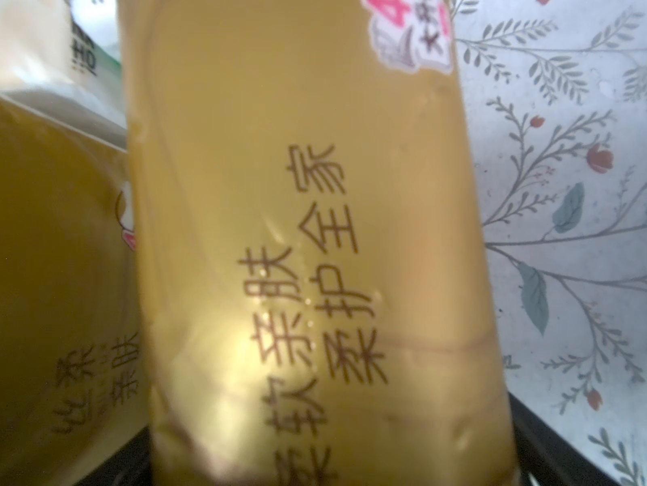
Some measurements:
the outer gold pack located at column 54, row 385 up/down offset (gripper frame): 1.6 cm up
fingertip-to-outer gold pack located at column 54, row 385 lateral offset: 8.7 cm to the left
